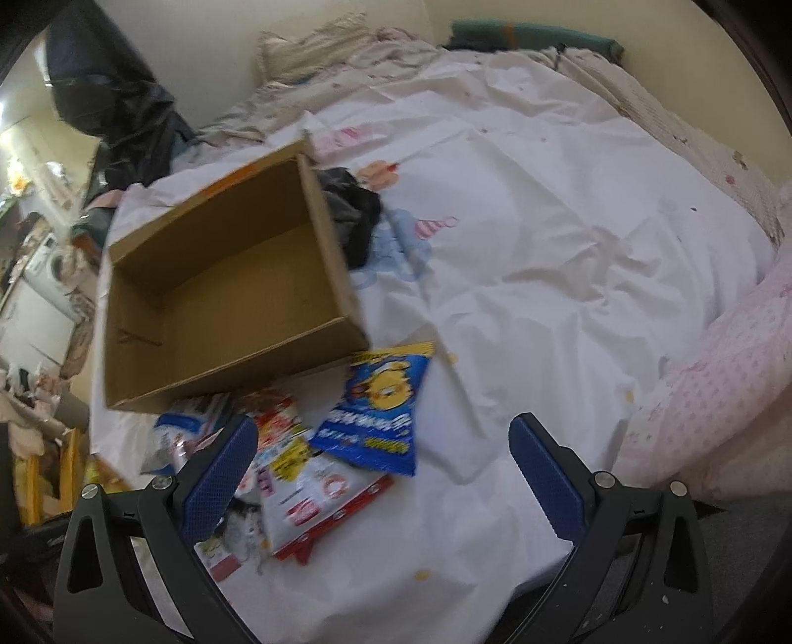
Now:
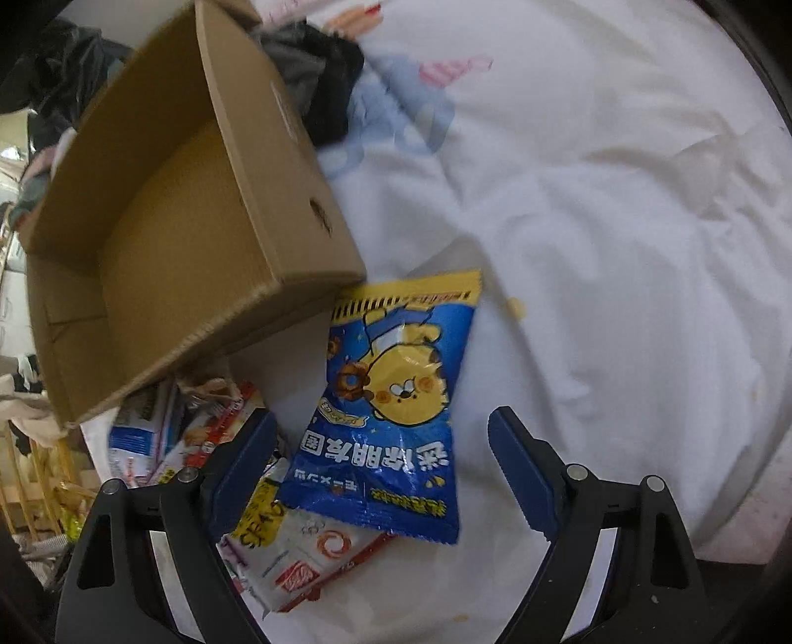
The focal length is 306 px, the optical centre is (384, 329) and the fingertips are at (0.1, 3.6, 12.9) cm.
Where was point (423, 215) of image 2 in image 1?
[406, 313]
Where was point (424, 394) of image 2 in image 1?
[399, 392]
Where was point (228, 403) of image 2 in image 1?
[275, 404]
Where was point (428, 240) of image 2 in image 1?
[407, 326]
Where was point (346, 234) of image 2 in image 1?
[364, 320]
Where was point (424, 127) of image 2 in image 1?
[413, 264]
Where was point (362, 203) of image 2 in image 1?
[373, 305]
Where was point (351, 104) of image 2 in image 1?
[370, 242]
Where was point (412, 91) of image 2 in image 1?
[409, 239]
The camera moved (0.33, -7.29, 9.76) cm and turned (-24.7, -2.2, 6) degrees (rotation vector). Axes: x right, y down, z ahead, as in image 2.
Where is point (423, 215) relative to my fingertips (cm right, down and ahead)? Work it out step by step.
Match in image 1: (406, 313)
Lens distortion: too large to triangulate
Depth by eye ≈ 14.5 cm
Right of the camera ≈ 2.0 cm
Down from the camera ≈ -5.8 cm
From the fingertips = (right, down, depth) − fingertips = (2.0, -5.8, 14.5) − (0.1, 3.6, 12.9) = (1.9, -9.4, 1.6) cm
Would the fingertips close on that exact spot? no
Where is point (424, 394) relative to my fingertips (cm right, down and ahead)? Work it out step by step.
Match in image 1: (399, 392)
Lens distortion: small
Corrected for the turn = (399, 392) rotated by (24.7, 2.2, -6) degrees = (411, 256)
Disparity in y = 256 − 394 = -138 px
Pixels from centre = 256 − 329 = -73 px
Depth = (focal length × move down − pixels from centre × move ahead) / disparity = (306 × (-7.29) − (-73) × 9.76) / (-138) = (-2230.74 − (-712.48)) / (-138) = -1518.26 / (-138) = 11.0 cm
Right of the camera = (x − centre x) × depth / focal length = (424 − 384) × 11.0 / 306 = 1.4 cm
Down from the camera = (y − centre y) × depth / focal length = (394 − 329) × 11.0 / 306 = 2.3 cm
From the fingertips = (right, down, depth) − fingertips = (1.4, 2.3, 11.0) − (0.1, 3.6, 12.9) = (1.3, -1.3, -1.9) cm
Would the fingertips close on that exact spot? maybe
